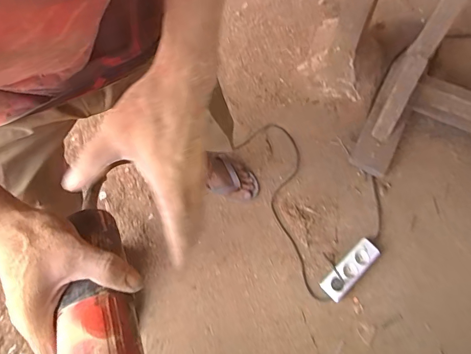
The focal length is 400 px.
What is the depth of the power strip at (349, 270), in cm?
109.0
